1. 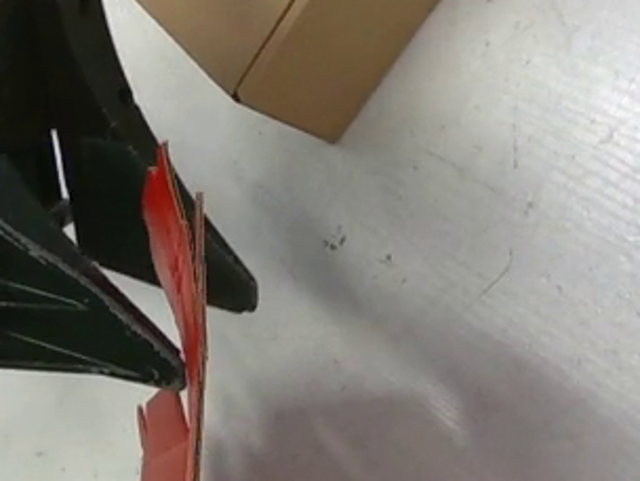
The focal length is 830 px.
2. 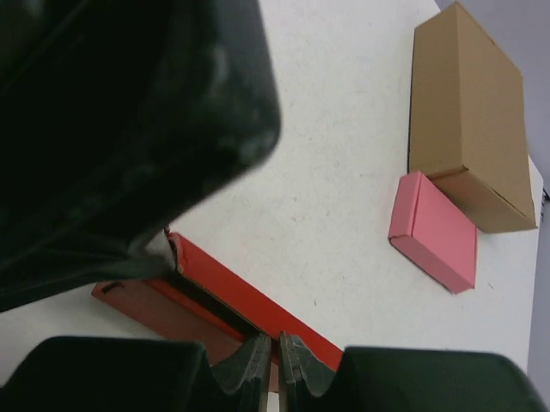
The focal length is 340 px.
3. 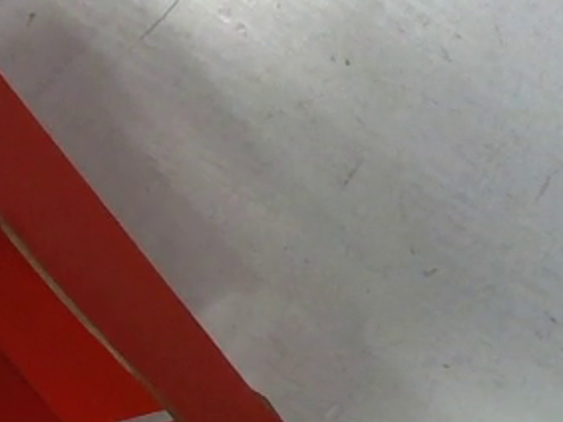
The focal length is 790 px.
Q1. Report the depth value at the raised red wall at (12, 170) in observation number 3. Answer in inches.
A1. 5.6

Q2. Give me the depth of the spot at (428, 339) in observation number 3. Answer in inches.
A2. 8.8

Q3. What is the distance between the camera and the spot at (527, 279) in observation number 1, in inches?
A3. 11.4

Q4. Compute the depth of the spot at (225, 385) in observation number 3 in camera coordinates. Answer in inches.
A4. 6.2

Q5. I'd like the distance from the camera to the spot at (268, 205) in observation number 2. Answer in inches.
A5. 10.6

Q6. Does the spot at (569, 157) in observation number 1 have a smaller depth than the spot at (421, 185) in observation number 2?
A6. Yes.

